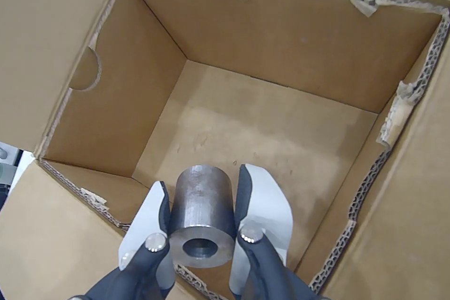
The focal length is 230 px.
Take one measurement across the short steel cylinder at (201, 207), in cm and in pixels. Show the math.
True size ≈ 5.4 cm
Edge pixels: (201, 164), (201, 268)
Size in the image = 268 - 164 = 104 px
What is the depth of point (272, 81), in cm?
31.3
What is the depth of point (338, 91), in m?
0.255
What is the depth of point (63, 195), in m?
0.217
